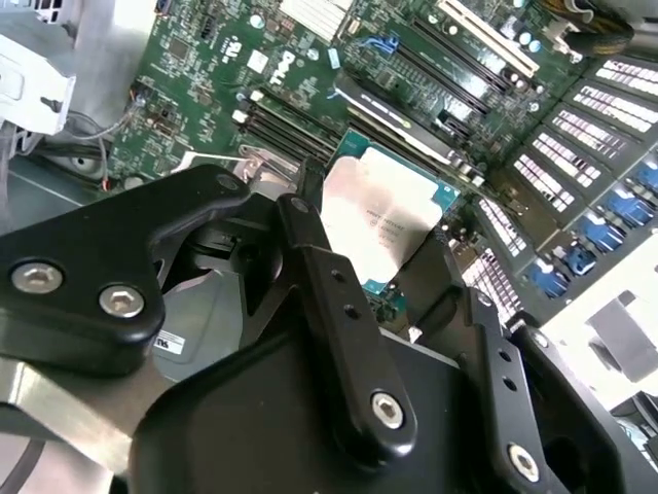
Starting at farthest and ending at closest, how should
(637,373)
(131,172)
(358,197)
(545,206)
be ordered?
(131,172)
(637,373)
(545,206)
(358,197)

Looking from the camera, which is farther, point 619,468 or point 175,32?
point 175,32

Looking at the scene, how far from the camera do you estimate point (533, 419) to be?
81 mm

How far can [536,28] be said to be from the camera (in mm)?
281

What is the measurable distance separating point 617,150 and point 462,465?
9.64 inches

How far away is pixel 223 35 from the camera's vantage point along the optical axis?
29.2cm

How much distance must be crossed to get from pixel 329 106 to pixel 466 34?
4.30 inches

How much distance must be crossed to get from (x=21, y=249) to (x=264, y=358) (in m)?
0.043

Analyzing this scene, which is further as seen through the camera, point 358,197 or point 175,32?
point 175,32

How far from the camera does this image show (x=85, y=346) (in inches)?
2.36

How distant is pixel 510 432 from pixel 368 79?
0.280m

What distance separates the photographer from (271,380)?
0.068 meters

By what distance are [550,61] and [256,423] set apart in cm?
33.4

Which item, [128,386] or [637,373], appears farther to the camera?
[637,373]

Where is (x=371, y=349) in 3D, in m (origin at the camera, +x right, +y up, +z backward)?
(0.008, -0.019, -0.076)

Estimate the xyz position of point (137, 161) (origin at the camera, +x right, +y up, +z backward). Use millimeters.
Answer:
(-163, 72, -345)

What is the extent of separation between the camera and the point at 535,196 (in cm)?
28.6

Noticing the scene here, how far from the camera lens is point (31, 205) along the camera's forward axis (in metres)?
0.329

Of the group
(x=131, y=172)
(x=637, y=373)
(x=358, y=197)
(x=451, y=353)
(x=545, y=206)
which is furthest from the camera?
(x=131, y=172)

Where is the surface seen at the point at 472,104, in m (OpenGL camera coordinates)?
(0.111, 0.108, -0.312)

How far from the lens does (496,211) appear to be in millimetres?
318

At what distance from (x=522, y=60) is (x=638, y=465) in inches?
10.93

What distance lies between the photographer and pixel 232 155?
0.339m
